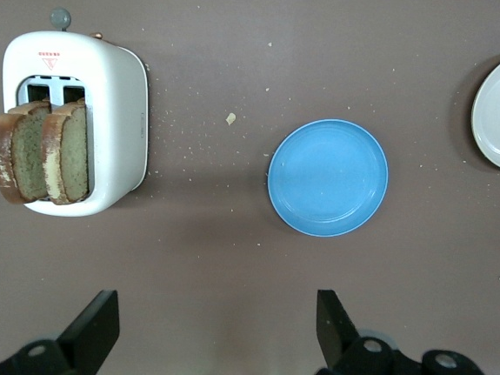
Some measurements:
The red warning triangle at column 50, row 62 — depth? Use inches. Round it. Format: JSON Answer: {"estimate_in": 15}
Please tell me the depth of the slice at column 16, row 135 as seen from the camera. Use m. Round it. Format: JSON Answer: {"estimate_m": 0.33}
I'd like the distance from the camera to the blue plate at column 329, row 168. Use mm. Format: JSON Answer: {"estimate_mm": 565}
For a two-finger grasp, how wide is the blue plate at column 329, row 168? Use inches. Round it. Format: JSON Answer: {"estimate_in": 8}
